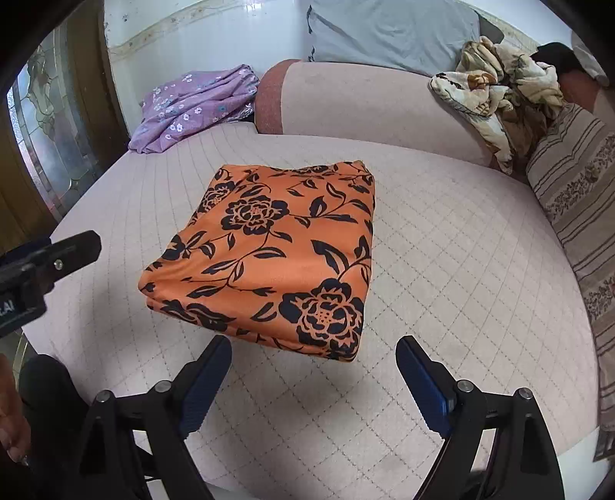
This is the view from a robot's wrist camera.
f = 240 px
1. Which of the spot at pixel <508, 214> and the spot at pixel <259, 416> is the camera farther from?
spot at pixel <508, 214>
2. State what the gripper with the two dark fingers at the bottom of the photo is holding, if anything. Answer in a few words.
Nothing, it's empty
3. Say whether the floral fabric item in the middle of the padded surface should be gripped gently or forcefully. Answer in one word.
Gently
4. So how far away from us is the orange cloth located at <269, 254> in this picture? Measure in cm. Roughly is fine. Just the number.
22
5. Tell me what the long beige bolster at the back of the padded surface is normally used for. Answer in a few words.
Leaning or resting on
